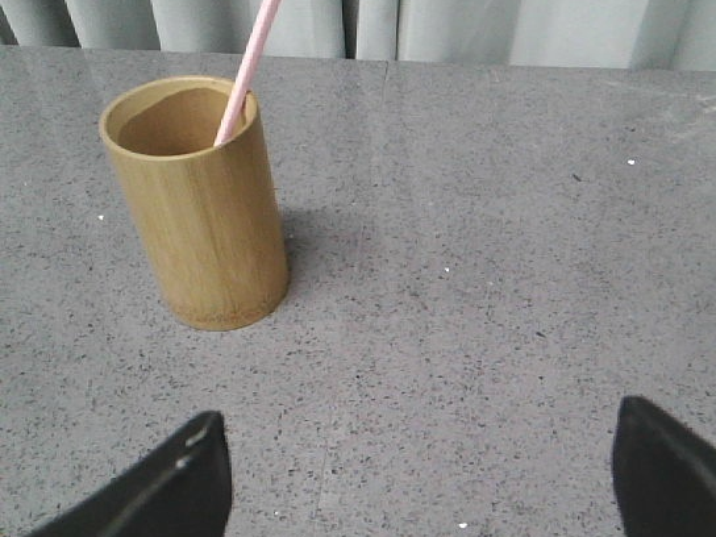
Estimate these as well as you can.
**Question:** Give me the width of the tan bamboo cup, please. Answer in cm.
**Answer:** 7.5 cm.

